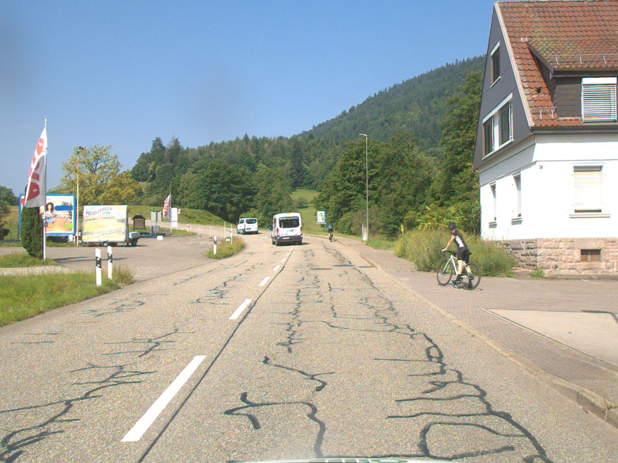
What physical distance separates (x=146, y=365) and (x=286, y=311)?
447 cm

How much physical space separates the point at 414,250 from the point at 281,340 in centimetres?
1831

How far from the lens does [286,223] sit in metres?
47.4

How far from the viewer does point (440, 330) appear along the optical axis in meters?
9.23

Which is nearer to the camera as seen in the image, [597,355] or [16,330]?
[597,355]

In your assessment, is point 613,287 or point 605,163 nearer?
point 613,287

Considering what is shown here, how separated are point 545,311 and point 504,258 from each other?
10.2 m

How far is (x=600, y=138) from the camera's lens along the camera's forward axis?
836 inches

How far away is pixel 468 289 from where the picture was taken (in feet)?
50.0

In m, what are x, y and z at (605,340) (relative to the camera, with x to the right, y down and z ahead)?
(4.01, 1.41, 8.36)

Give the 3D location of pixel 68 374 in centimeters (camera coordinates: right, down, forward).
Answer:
(-260, 147, 682)

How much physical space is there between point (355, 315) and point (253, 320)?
183 centimetres

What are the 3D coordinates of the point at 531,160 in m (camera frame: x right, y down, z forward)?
(7.91, -2.41, 21.96)

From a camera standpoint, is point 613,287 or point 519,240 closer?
point 613,287

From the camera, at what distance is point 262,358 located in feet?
23.9

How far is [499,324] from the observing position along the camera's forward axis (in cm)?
962

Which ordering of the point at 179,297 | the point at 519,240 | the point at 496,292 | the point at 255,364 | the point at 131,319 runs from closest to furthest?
the point at 255,364, the point at 131,319, the point at 179,297, the point at 496,292, the point at 519,240

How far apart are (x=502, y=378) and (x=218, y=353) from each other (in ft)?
10.8

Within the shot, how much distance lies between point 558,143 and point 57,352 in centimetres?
1830

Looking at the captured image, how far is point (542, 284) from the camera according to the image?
17386 millimetres

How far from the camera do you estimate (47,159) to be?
27580mm

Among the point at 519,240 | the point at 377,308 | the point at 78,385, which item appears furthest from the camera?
the point at 519,240

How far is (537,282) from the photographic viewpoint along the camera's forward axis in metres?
17.9
